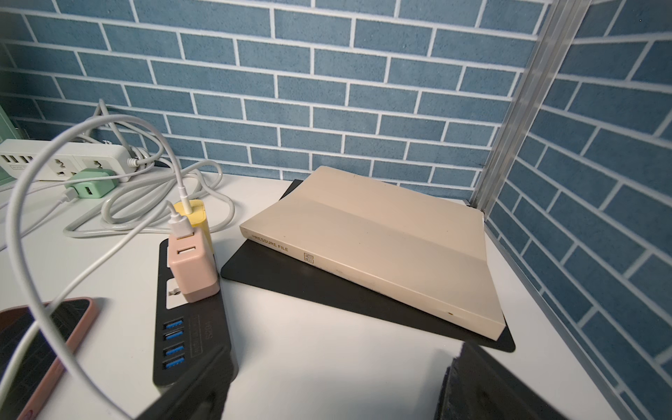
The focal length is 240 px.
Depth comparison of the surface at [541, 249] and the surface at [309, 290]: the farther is the surface at [541, 249].
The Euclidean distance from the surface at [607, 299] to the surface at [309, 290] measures 13.5 inches.
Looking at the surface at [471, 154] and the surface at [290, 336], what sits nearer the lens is the surface at [290, 336].
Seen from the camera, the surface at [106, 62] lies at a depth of 16.4 inches.
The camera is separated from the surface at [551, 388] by 8.1 inches.
